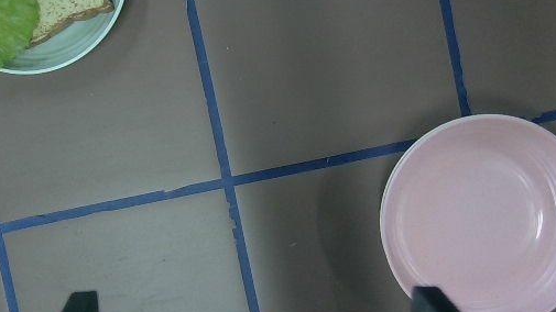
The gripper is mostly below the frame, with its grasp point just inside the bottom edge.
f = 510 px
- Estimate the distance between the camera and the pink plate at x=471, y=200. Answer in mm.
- I'd estimate 498 mm.
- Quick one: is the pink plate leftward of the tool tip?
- no
